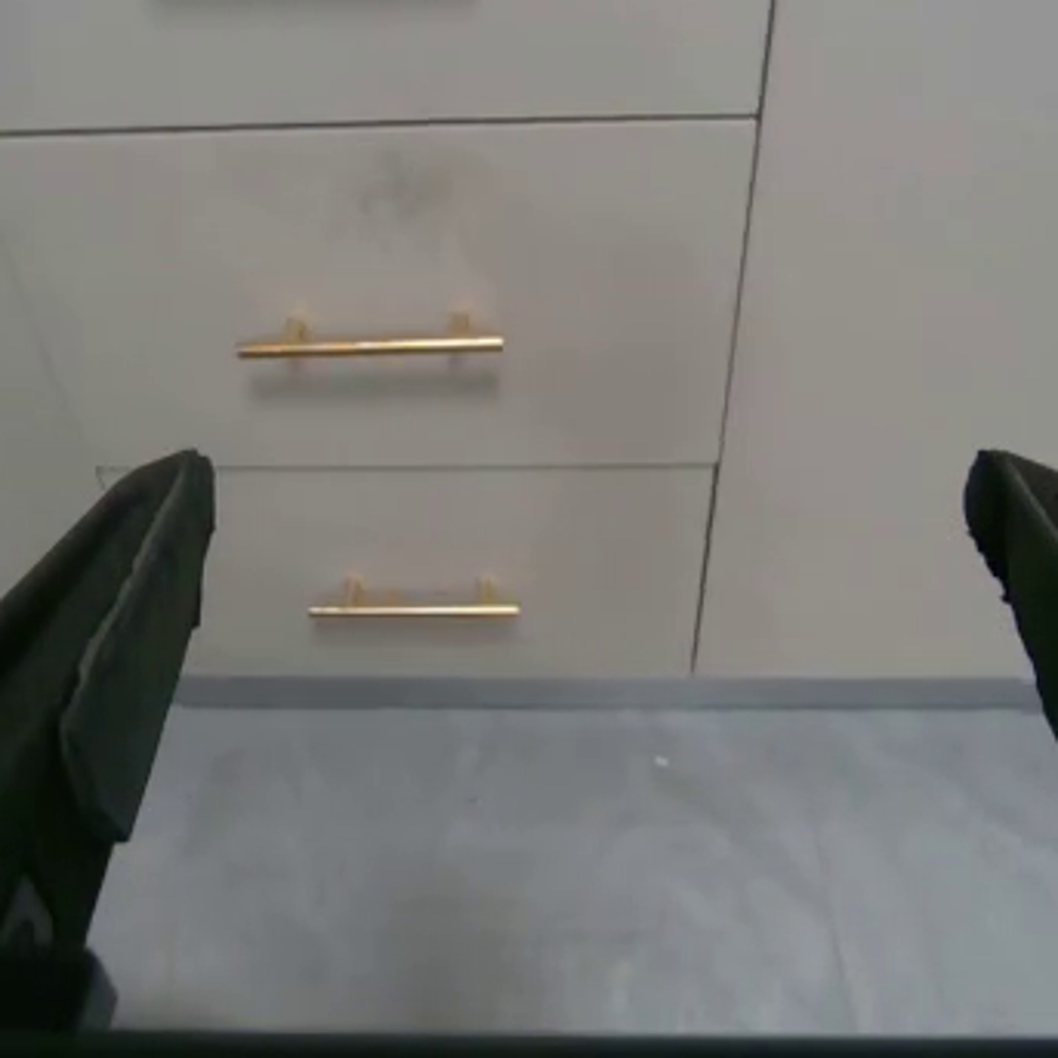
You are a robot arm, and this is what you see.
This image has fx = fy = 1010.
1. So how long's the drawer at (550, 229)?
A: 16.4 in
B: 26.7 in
A: 16.4 in
